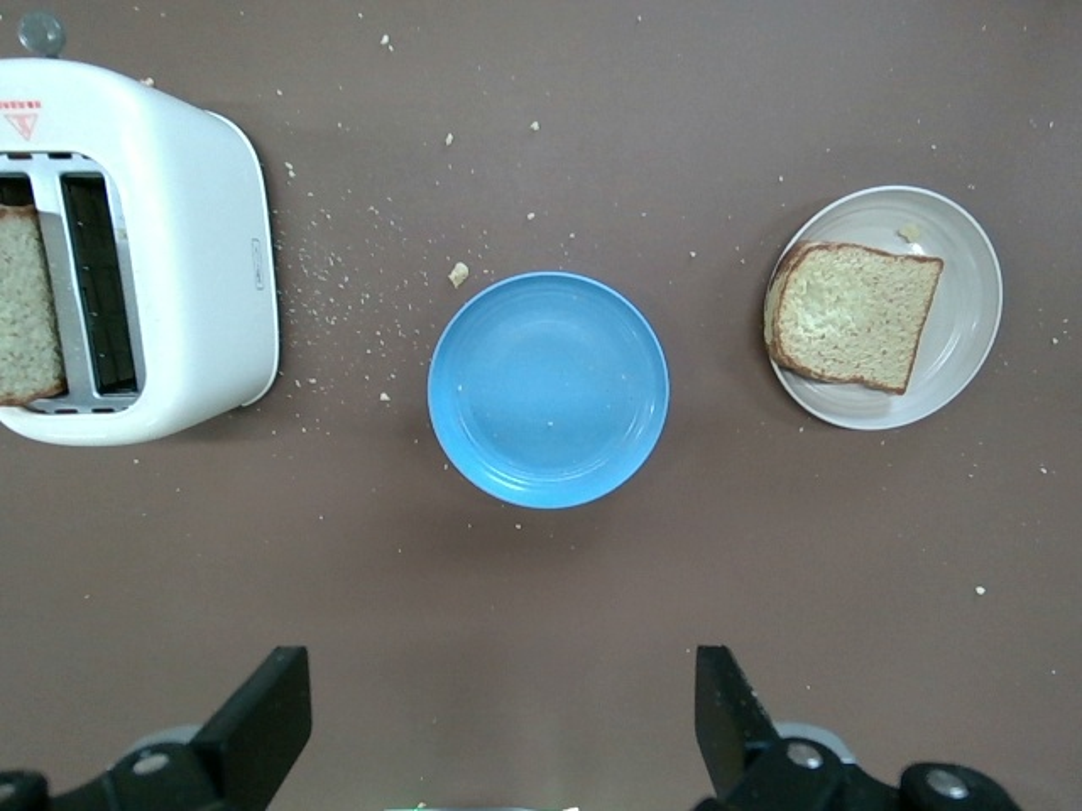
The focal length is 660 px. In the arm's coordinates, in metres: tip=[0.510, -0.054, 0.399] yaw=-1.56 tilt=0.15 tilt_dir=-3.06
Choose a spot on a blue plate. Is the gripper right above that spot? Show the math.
Blue plate: at (546, 375)
Where the gripper would land: (529, 373)
Error right in the image ≈ 0.015 m
Error up in the image ≈ -0.002 m
Image right, in the arm's axes = (cos(yaw), sin(yaw)) = (cos(-1.56), sin(-1.56)) = (0.011, -1.000)
Image up, in the arm's axes = (-sin(yaw), cos(yaw)) = (1.000, 0.011)
Move = error right × image right + error up × image up = 0.015 × (0.011, -1.000) + (-0.002) × (1.000, 0.011) = (-0.002, -0.015) m
Target = tip + move = (0.510, -0.054) + (-0.002, -0.015) = (0.508, -0.069) m
Length of the move = √((-0.002)² + (-0.015)²) = 0.015 m
Lined up (within 0.02 m)? 0.015 < 0.02, so yes
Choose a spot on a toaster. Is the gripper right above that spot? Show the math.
Toaster: at (141, 181)
Where the gripper would land: (529, 373)
Error right in the image ≈ -0.213 m
Error up in the image ≈ 0.143 m
Image right, in the arm's axes = (cos(yaw), sin(yaw)) = (cos(-1.56), sin(-1.56)) = (0.011, -1.000)
Image up, in the arm's axes = (-sin(yaw), cos(yaw)) = (1.000, 0.011)
Move = error right × image right + error up × image up = -0.213 × (0.011, -1.000) + 0.143 × (1.000, 0.011) = (0.141, 0.215) m
Target = tip + move = (0.510, -0.054) + (0.141, 0.215) = (0.651, 0.161) m
Length of the move = √(0.141² + 0.215²) = 0.257 m
Lined up (within 0.02 m)? 0.257 ≥ 0.02, so no
